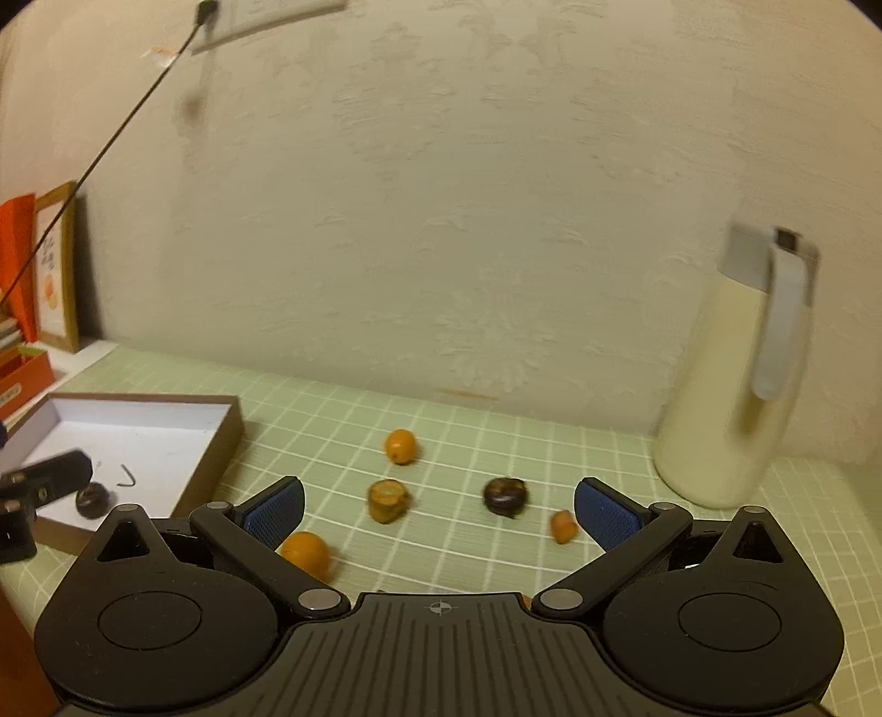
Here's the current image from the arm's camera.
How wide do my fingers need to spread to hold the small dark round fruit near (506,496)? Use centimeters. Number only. 3.8
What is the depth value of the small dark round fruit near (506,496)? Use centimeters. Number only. 33.4
